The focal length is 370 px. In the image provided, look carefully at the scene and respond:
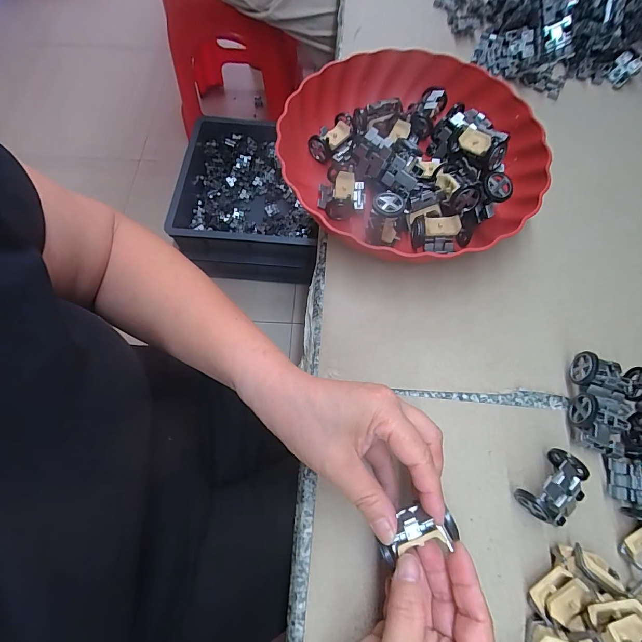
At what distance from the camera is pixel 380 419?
21.9 cm

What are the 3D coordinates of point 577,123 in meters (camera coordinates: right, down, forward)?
(0.295, -0.227, 0.426)

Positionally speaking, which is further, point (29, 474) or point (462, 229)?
point (462, 229)

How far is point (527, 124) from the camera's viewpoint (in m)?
0.363

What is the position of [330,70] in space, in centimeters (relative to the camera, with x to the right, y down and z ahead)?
(0.9, -25.9, 38.4)

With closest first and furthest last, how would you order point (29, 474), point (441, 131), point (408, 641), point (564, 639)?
point (29, 474)
point (408, 641)
point (564, 639)
point (441, 131)

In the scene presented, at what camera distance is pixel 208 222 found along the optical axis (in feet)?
3.697

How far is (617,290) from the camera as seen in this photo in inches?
13.74

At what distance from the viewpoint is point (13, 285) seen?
0.542 feet

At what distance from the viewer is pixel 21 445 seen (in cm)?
15.8

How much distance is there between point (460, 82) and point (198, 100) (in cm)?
158.5

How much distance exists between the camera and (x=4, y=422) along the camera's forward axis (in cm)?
15.4

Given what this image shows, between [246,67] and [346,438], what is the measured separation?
173.3 cm

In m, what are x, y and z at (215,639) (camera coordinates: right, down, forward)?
(-0.092, 0.278, 0.324)

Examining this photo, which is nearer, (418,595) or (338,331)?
(418,595)

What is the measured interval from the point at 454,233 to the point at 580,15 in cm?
36.1

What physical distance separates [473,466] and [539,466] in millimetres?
51

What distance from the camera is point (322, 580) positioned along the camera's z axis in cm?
25.5

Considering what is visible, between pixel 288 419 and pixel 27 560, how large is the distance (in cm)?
13.1

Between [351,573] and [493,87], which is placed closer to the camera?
[351,573]

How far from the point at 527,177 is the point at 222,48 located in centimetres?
156.0

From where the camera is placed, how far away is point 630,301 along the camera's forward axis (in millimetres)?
343

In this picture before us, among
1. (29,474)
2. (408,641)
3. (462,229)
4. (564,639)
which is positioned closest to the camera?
(29,474)
